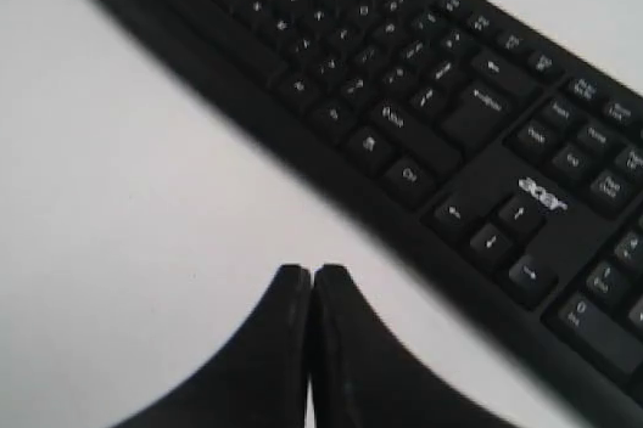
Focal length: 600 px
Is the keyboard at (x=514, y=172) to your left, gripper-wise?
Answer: No
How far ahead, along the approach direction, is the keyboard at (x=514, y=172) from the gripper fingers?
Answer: 5.8 inches
